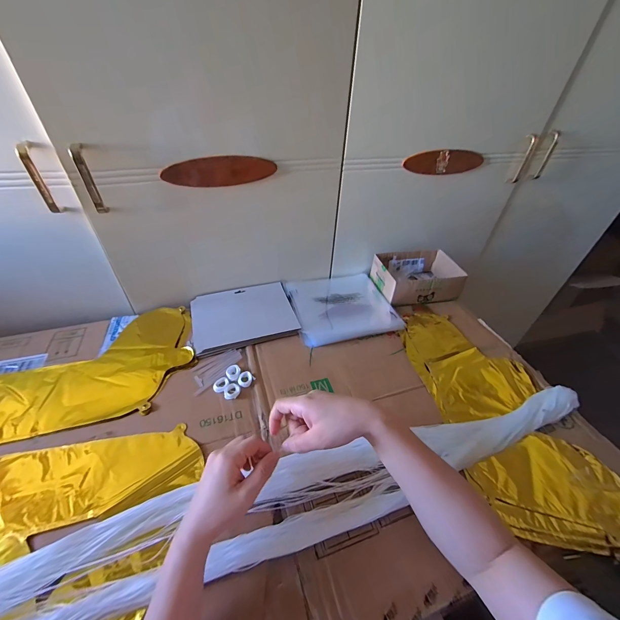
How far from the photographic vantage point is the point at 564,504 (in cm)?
41.1

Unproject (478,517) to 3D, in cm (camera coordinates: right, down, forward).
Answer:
(17.9, 22.1, 31.3)

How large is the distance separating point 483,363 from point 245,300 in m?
0.508

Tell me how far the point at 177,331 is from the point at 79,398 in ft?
0.627

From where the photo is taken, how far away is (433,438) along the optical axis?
452 mm

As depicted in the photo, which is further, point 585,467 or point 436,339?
point 436,339

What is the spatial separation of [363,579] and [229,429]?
253 mm

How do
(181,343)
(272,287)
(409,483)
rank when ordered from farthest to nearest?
(272,287), (181,343), (409,483)

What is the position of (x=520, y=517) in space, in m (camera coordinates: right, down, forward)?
(0.283, 0.279, 0.394)

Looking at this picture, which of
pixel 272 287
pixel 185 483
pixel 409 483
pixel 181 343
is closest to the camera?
pixel 409 483

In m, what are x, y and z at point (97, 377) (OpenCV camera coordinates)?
(-0.363, 0.116, 0.502)

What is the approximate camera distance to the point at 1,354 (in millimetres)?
542

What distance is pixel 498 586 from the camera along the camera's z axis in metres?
0.294

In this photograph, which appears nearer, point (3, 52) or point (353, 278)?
point (3, 52)

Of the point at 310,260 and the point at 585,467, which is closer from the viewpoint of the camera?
the point at 585,467

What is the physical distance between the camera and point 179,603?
0.852ft

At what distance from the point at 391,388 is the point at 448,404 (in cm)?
9.9

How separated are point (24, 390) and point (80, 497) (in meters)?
0.238

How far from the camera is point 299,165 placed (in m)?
0.622

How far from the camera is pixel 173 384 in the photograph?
50.3cm

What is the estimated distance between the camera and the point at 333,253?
28.46 inches

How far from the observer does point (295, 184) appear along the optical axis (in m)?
0.646

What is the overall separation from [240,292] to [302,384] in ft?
0.933
